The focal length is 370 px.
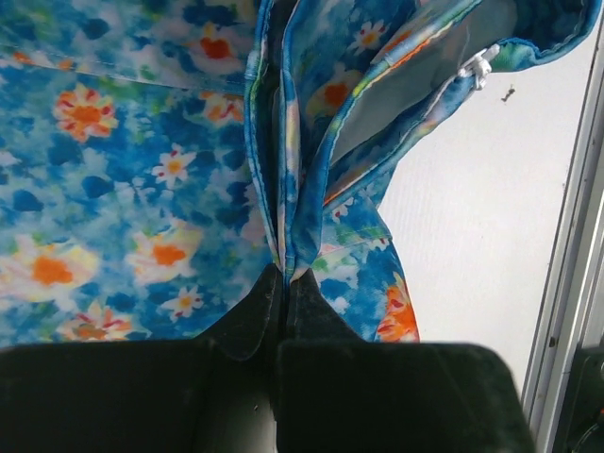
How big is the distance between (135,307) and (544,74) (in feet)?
0.976

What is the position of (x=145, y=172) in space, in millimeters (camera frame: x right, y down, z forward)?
(-76, -29, 177)

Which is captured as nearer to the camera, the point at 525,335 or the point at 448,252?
the point at 448,252

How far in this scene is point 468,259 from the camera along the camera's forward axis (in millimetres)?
268

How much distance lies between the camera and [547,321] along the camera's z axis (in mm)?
313

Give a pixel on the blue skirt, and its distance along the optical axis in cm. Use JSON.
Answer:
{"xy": [142, 189], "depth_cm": 17.8}

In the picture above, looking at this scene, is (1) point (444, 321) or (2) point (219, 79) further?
(1) point (444, 321)

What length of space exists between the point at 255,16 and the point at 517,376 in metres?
0.337

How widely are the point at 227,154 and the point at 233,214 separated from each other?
0.101 ft

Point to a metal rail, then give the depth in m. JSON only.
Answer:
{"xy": [576, 284], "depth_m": 0.313}

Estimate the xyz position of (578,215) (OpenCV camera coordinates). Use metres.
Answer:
(0.220, -0.013, 0.294)

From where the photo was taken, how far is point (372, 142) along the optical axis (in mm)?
149

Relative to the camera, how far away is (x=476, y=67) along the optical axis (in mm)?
131

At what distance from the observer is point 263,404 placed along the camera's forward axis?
61mm

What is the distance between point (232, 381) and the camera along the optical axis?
4.7 centimetres

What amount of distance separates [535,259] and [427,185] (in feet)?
0.405

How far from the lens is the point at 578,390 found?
1.138ft

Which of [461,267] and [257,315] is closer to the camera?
[257,315]

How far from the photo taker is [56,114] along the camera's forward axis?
16.3 centimetres
